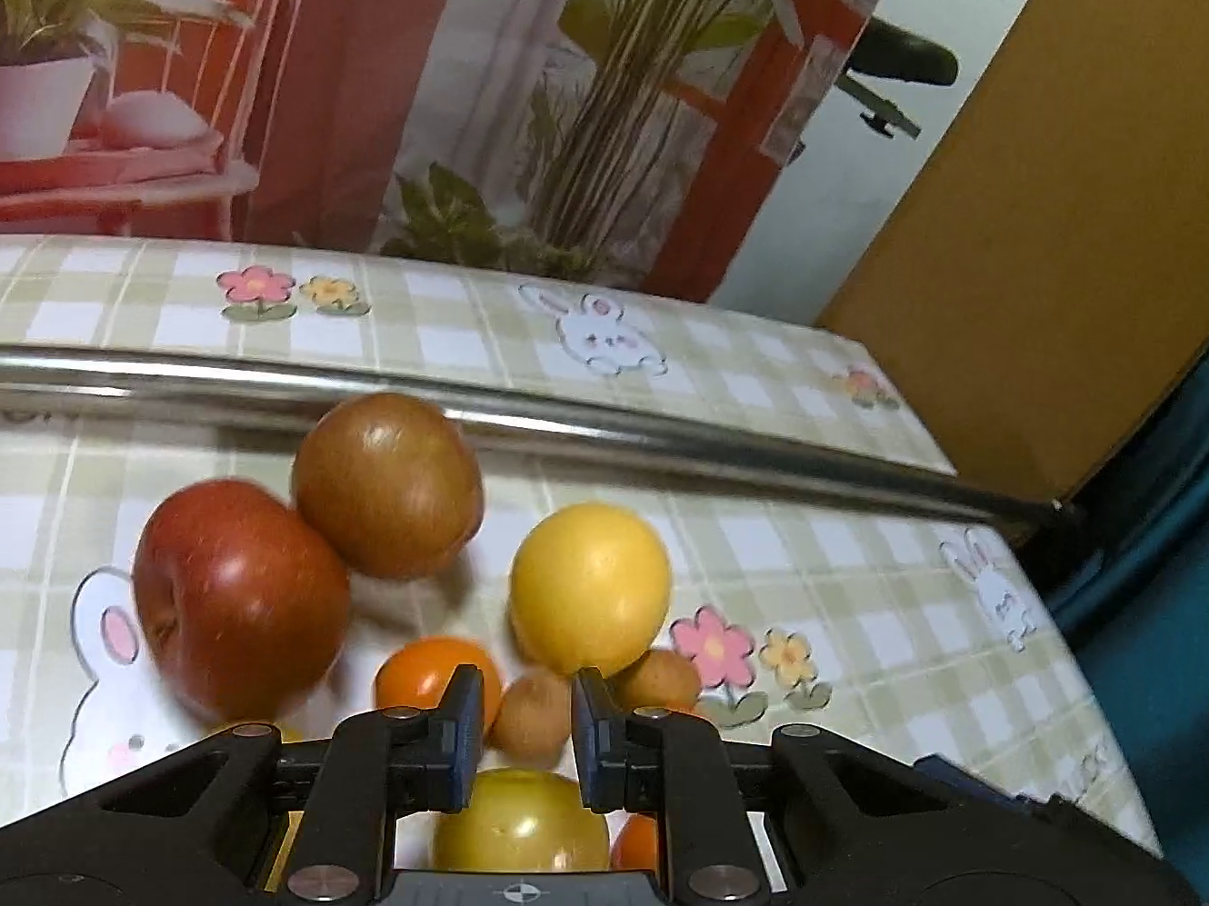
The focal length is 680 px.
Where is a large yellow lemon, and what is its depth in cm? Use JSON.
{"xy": [588, 574], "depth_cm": 21.0}
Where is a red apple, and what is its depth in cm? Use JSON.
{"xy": [240, 591], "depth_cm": 15.5}
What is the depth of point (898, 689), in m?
0.293
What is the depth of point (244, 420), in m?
0.244
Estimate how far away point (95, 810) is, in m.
0.065
